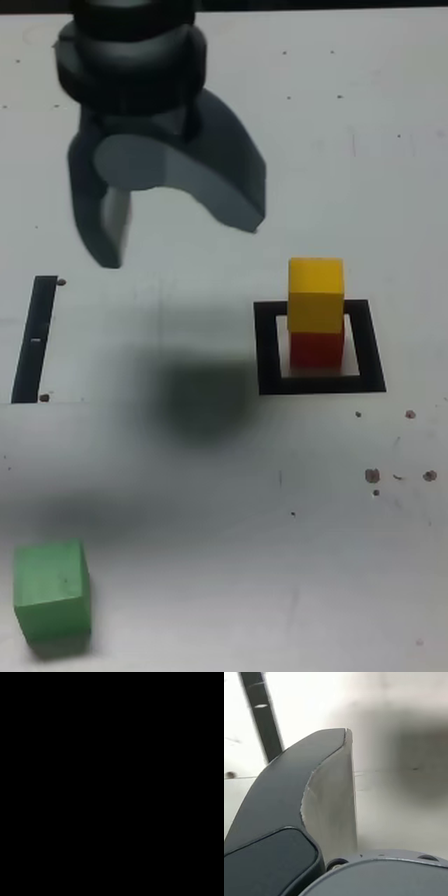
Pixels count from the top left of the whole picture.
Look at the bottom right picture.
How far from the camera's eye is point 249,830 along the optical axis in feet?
0.256

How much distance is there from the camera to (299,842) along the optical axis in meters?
0.072

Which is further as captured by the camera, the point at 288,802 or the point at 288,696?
the point at 288,696

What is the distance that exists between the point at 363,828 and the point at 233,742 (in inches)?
5.91

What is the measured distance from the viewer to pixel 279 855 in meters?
0.070

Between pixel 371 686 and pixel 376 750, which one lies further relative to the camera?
pixel 376 750

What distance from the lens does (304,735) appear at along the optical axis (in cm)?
25.5

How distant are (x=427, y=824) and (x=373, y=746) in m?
0.102

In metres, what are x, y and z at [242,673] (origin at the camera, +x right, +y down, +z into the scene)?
(-0.074, -0.086, 0.231)

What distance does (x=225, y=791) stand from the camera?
0.302m

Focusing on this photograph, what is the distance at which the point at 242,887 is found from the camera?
66mm

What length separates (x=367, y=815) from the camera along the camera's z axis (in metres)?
0.298

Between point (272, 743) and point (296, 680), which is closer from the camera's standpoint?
point (296, 680)

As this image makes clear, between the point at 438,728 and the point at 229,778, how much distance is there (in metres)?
0.198

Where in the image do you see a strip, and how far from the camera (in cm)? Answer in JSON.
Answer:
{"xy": [250, 675], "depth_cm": 23.1}

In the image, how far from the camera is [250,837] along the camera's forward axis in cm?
7.6

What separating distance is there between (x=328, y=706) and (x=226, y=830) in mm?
186

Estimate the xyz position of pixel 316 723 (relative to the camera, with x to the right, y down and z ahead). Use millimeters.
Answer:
(-16, -51, 247)
